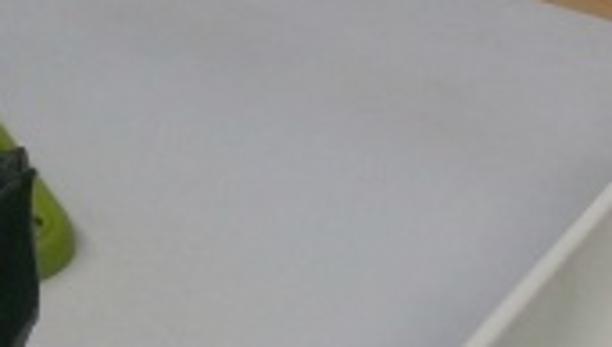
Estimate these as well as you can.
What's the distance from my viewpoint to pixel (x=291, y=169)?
311 mm

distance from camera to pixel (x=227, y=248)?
273 mm

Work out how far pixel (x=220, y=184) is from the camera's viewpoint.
302 mm

